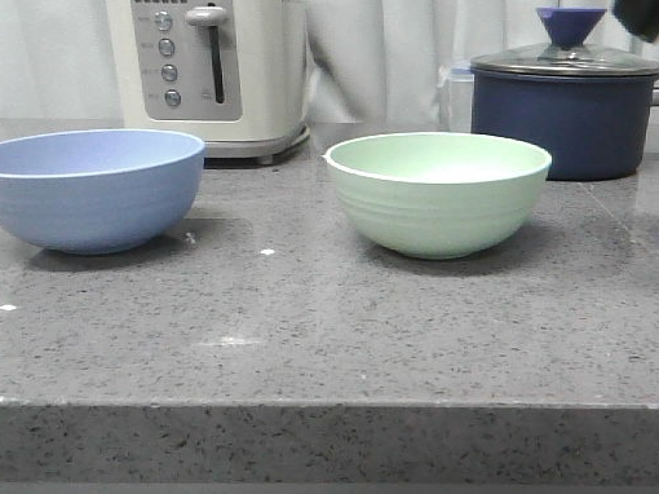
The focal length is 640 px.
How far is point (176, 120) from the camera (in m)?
0.560
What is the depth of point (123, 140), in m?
0.448
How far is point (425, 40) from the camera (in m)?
0.796
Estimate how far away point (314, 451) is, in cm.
25.2
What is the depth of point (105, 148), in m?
0.447
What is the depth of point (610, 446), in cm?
25.0
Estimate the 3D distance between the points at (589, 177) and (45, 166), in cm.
41.8
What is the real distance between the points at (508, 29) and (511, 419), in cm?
68.3
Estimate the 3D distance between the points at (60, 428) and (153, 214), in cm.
15.3
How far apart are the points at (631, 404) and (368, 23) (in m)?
0.716
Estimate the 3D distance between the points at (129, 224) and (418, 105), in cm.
53.6
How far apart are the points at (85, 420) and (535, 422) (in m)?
0.174
